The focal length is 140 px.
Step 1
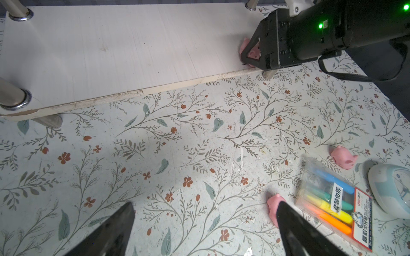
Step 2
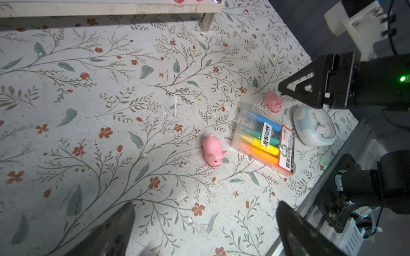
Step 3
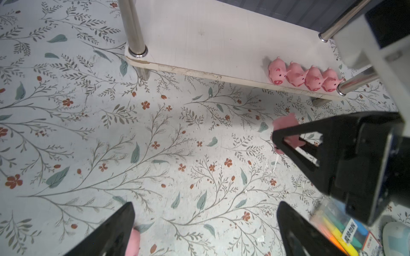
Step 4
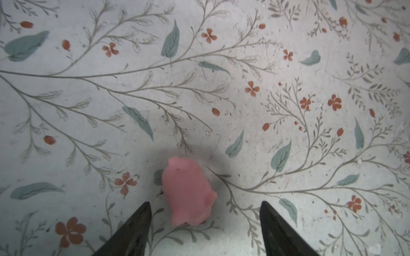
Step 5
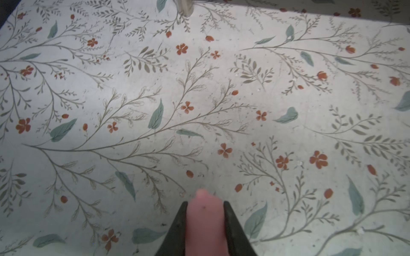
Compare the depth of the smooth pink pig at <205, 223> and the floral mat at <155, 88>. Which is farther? the floral mat
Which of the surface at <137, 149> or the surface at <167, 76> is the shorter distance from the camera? the surface at <137, 149>
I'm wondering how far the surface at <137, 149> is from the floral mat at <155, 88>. about 0.070 meters
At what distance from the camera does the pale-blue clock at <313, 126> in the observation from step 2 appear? about 0.321 meters
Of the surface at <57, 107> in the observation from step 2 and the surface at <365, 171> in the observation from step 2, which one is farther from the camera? the surface at <365, 171> in the observation from step 2
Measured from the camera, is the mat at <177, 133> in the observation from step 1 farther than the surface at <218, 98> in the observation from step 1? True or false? false
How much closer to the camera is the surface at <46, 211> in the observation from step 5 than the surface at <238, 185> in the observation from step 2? 0.107 meters
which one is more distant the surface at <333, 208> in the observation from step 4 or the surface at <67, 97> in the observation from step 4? the surface at <333, 208> in the observation from step 4
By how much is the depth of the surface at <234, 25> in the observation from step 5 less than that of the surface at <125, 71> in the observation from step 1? 0.035 meters
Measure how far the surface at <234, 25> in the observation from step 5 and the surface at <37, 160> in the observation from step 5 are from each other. about 0.280 meters
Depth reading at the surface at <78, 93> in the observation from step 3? about 0.261 meters
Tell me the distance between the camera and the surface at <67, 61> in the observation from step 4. about 0.114 meters
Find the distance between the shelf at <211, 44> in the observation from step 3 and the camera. about 0.290 meters
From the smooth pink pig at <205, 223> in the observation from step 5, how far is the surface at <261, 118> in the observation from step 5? about 0.116 meters
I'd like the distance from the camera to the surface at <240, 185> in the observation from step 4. about 0.126 meters
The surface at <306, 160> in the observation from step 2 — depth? about 0.329 meters
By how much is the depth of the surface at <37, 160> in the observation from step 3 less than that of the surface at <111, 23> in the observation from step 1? 0.046 meters
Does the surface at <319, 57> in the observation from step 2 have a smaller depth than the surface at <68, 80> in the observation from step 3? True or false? true
